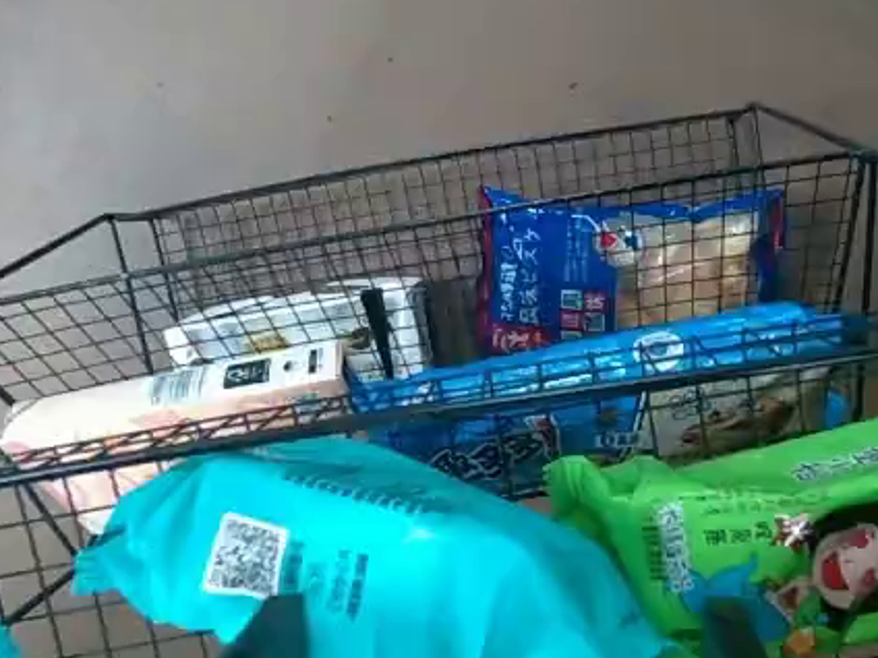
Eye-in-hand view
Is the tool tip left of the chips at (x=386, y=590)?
no
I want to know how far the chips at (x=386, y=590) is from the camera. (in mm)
150
